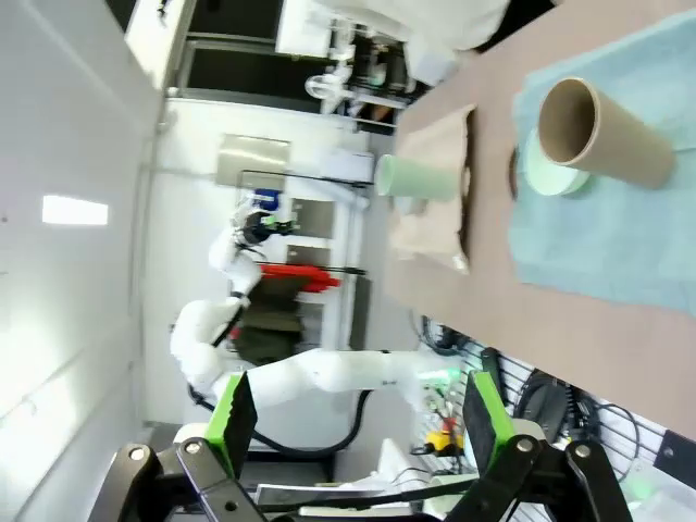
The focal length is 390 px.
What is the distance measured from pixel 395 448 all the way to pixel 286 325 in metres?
3.17

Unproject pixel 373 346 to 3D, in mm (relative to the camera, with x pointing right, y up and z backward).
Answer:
(207, -772, -3951)

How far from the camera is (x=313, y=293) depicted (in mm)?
4400

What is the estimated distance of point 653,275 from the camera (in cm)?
34.3

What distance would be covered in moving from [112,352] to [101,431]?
0.75m

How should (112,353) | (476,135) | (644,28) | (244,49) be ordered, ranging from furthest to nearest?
(244,49) → (112,353) → (476,135) → (644,28)

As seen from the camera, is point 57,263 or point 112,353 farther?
point 112,353

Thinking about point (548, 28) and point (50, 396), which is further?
point (50, 396)

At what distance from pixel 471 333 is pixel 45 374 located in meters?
2.62

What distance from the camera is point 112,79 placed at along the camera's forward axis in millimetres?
2420

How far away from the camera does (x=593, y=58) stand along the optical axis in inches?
16.25

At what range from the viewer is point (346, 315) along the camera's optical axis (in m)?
4.62

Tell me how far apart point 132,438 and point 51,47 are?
3.96 metres

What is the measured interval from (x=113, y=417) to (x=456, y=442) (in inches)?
140.73

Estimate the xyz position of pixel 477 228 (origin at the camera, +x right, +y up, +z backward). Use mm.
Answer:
(240, 80, -732)

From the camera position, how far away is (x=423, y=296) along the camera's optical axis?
950 millimetres

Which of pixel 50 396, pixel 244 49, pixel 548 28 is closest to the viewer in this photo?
pixel 548 28

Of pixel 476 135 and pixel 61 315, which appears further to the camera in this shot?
pixel 61 315

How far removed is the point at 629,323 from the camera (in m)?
0.39

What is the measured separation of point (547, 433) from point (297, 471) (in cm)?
516.8

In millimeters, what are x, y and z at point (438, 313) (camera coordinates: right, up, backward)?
(192, -97, -866)

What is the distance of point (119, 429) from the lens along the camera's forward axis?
10.881 ft

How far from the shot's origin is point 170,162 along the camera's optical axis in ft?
12.79
